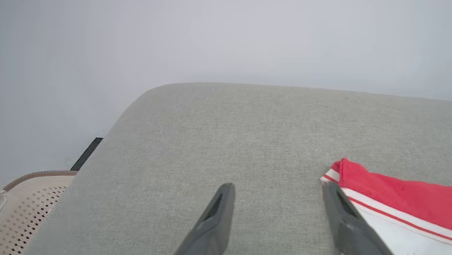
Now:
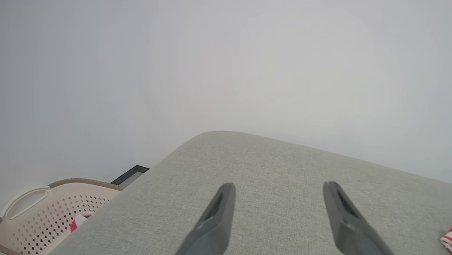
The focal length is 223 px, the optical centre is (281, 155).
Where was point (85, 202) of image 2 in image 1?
[52, 194]
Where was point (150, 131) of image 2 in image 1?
[94, 98]
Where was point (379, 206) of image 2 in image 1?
[352, 152]
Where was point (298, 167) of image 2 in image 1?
[258, 120]
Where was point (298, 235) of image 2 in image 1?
[261, 212]
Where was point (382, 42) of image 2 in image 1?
out of view
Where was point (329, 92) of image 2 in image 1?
[287, 10]
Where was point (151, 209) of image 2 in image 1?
[89, 217]
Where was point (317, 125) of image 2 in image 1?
[280, 55]
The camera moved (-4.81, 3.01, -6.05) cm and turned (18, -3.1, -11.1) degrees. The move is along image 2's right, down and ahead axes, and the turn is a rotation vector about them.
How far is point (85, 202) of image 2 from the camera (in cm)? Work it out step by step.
Match in image 1: (52, 194)
Lens distortion: too large to triangulate
Estimated depth ≈ 65.2 cm
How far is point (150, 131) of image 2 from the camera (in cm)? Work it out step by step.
Match in image 1: (94, 98)
Lens distortion: too large to triangulate
Estimated depth ≈ 82.0 cm
